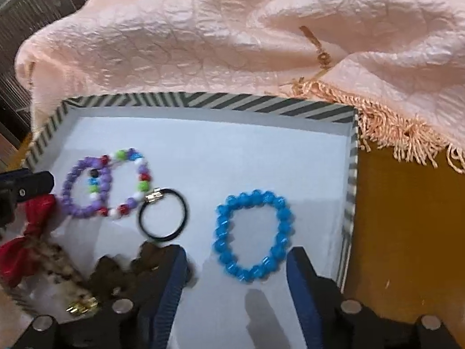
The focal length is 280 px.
Q: Is the blue charm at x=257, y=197's pixel column index in the image higher than the red bow's?
A: yes
Q: Which side of the red bow would I tap, right or left as seen in the image, to move it closer to the blue charm?
A: left
